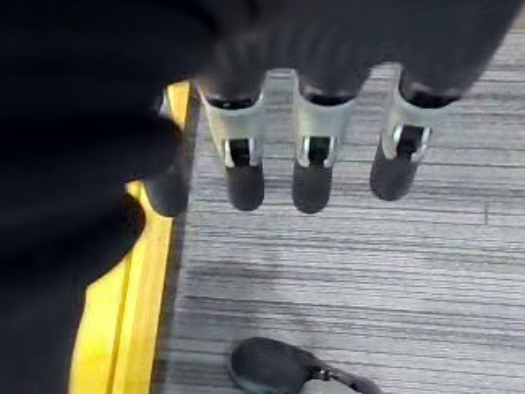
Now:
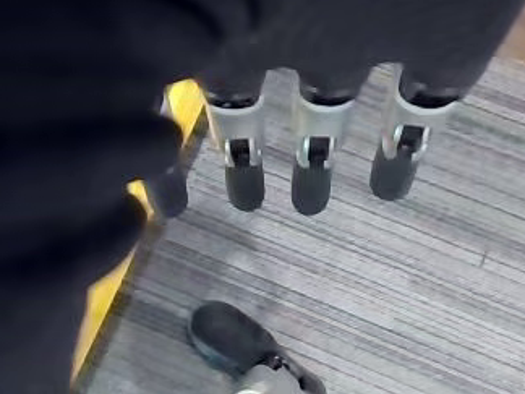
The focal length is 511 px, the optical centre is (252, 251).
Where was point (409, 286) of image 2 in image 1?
[424, 264]
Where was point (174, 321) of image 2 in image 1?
[215, 371]
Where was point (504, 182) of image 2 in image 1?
[480, 138]
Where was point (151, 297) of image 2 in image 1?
[187, 355]
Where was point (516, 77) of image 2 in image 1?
hidden
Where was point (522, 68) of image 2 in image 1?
hidden
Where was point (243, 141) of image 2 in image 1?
on the gripper
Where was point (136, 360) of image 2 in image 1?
out of view
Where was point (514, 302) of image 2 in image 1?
out of view
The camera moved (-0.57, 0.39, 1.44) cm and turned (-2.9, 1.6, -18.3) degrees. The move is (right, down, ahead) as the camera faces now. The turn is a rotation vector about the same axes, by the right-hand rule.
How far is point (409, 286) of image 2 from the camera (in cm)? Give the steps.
In image 1: (424, 264)
Lens distortion: small
Corrected for the turn = (424, 264) rotated by (2.9, -1.6, 18.3) degrees = (400, 289)
Parallax in x = 400 - 409 = -9 px, too small to triangulate
Estimated depth ≈ 54.9 cm
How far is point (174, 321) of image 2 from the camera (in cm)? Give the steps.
In image 1: (215, 371)
Lens distortion: small
Corrected for the turn = (215, 371) rotated by (2.9, -1.6, 18.3) degrees = (170, 325)
Parallax in x = 170 - 174 = -4 px, too small to triangulate
Estimated depth ≈ 55.0 cm
